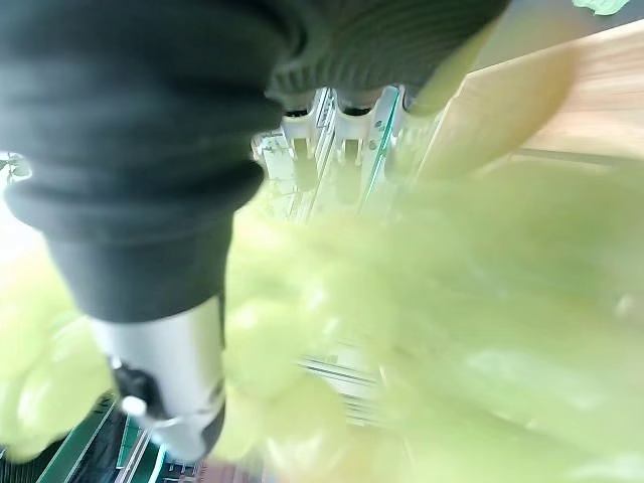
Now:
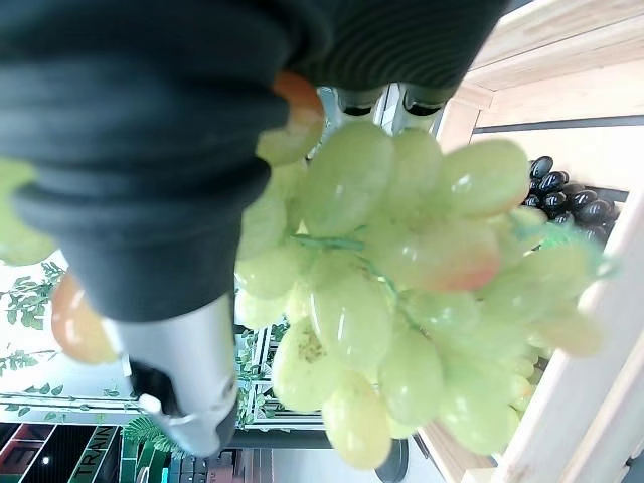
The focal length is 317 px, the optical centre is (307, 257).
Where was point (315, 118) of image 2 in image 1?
moved
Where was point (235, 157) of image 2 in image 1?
on the gripper
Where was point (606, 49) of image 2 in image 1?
out of view
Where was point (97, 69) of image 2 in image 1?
on the gripper
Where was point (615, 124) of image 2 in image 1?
out of view
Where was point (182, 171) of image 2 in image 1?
on the gripper
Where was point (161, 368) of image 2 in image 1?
on the gripper
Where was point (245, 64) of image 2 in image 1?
on the gripper
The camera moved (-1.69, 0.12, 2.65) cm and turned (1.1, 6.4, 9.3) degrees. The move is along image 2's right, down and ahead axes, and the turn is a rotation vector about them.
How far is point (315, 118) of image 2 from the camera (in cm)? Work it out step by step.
Same point in image 1: it moved, so can't triangulate
Depth ≈ 8.6 cm
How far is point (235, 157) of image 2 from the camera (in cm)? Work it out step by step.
Same point in image 1: it moves with the camera, so can't triangulate
Depth ≈ 5.5 cm
